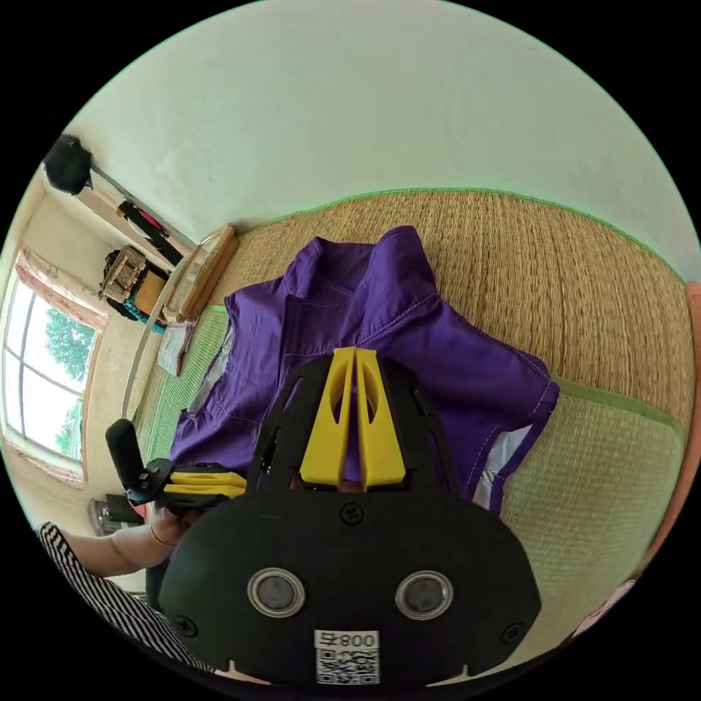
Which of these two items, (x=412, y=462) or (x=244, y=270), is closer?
(x=412, y=462)

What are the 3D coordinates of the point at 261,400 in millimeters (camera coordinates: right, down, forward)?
(-124, 58, 256)

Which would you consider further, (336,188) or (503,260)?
(336,188)

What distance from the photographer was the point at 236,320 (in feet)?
1.123

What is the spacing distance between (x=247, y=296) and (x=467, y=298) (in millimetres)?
331

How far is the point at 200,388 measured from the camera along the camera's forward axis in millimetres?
352

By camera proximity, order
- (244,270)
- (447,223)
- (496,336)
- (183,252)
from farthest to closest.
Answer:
1. (183,252)
2. (244,270)
3. (447,223)
4. (496,336)

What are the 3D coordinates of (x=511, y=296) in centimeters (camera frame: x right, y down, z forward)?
(17.0, -6.5, 17.5)

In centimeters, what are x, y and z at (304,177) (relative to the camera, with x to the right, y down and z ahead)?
(-10.1, -37.1, 32.1)

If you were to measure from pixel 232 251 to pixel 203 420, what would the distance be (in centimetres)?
50.8

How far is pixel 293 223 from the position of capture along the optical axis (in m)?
0.414

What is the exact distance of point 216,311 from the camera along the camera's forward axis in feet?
1.467

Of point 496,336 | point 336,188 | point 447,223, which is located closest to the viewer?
point 496,336

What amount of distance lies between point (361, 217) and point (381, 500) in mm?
388

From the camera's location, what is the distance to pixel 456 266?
213 millimetres

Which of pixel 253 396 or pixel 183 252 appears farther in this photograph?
pixel 183 252

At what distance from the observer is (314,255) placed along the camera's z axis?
0.285 m

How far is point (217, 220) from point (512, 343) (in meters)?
0.860

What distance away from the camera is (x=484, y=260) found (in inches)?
7.79

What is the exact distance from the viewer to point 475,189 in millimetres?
227

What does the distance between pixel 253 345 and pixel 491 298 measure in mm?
336

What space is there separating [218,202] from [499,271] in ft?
2.408

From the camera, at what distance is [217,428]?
0.912 feet
